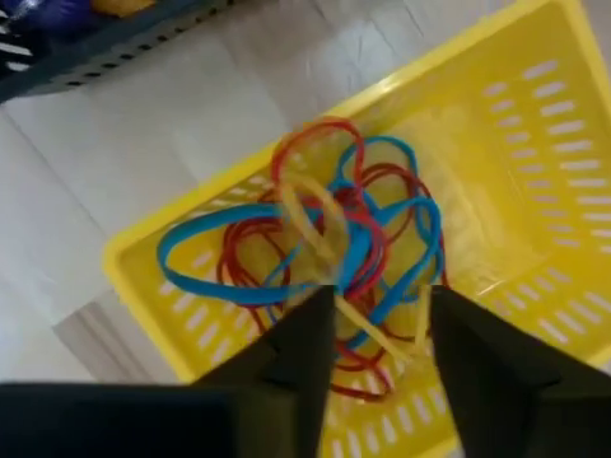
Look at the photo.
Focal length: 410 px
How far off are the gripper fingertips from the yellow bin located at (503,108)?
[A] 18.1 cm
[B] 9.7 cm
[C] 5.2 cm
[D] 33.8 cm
B
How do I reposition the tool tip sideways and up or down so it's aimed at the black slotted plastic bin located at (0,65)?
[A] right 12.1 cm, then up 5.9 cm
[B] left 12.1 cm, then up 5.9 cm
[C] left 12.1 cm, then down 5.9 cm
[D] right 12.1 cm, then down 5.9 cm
B
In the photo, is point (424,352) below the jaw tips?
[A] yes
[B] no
A
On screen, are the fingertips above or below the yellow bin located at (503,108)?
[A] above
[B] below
B
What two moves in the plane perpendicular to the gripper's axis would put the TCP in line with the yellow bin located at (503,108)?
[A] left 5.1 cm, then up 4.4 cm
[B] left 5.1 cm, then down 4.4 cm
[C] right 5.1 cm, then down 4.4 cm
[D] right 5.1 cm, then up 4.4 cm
D
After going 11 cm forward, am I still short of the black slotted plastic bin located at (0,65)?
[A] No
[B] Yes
A
